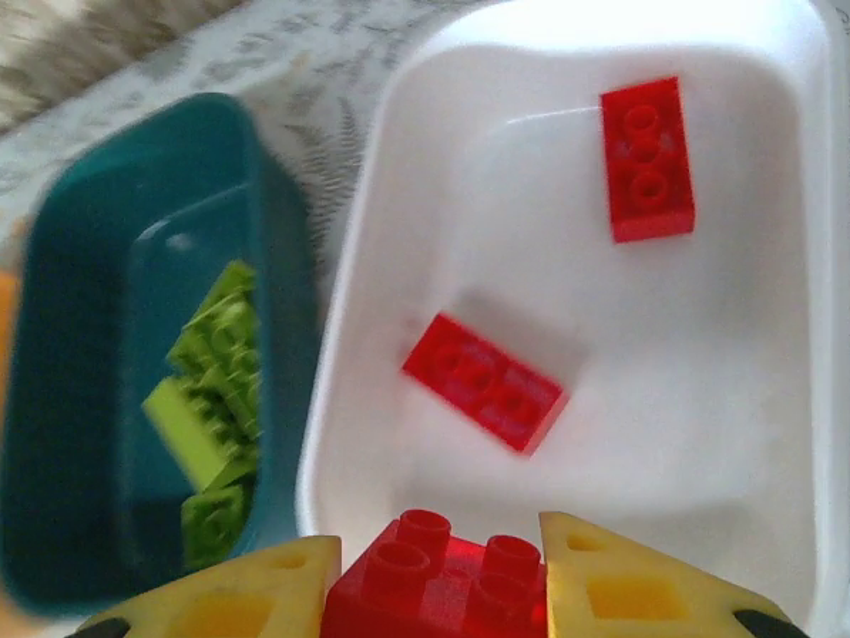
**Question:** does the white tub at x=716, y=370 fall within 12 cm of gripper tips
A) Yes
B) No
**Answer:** B

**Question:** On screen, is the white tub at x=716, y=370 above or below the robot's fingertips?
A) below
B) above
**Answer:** B

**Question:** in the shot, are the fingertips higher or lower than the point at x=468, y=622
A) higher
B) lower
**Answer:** A

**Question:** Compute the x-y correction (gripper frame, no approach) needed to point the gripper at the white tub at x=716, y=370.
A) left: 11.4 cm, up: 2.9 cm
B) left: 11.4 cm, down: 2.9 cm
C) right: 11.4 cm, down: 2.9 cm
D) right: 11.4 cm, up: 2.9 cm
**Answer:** C

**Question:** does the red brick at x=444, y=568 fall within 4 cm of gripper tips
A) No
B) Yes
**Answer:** B

